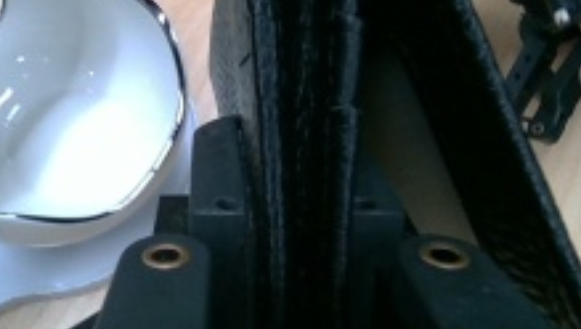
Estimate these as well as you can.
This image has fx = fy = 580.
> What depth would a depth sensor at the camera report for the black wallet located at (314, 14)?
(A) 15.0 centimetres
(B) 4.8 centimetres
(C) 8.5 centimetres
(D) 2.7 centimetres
C
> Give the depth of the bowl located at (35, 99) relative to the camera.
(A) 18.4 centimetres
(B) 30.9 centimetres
B
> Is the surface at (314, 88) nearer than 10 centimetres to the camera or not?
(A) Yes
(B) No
A
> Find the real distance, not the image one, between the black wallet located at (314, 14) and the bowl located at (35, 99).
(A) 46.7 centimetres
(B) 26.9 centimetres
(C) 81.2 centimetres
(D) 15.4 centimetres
B
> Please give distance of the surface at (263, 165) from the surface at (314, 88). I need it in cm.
1.3 centimetres
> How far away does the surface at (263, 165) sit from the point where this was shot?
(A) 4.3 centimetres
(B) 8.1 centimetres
B
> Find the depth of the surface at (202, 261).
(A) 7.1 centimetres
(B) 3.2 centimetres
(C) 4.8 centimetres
A
